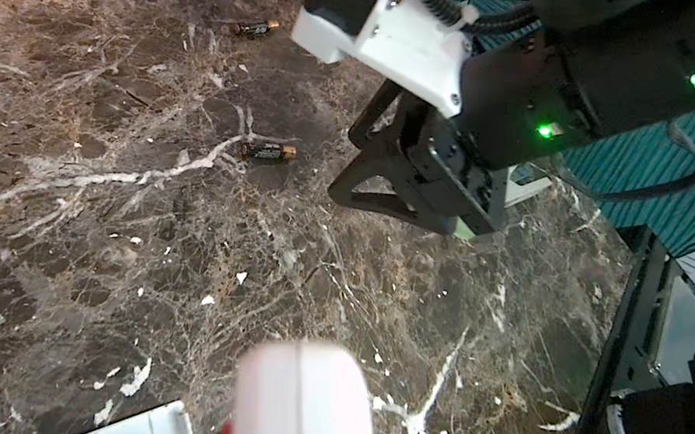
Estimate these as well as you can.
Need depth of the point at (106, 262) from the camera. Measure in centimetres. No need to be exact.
29cm
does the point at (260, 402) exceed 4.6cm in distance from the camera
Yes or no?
Yes
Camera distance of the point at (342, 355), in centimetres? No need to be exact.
8cm
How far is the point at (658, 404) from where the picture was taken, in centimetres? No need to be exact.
47cm
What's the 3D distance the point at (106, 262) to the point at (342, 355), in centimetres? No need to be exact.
25cm
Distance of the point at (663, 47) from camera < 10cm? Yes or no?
No
